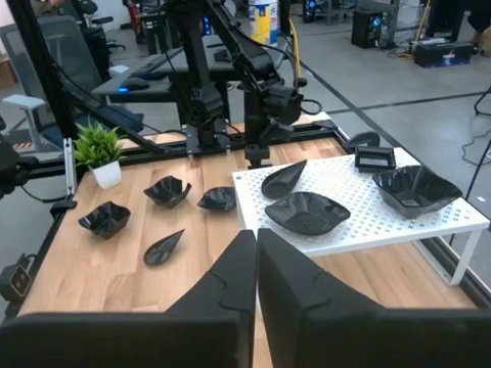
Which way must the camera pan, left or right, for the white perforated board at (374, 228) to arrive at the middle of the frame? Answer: right
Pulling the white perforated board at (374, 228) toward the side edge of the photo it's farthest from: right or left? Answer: left
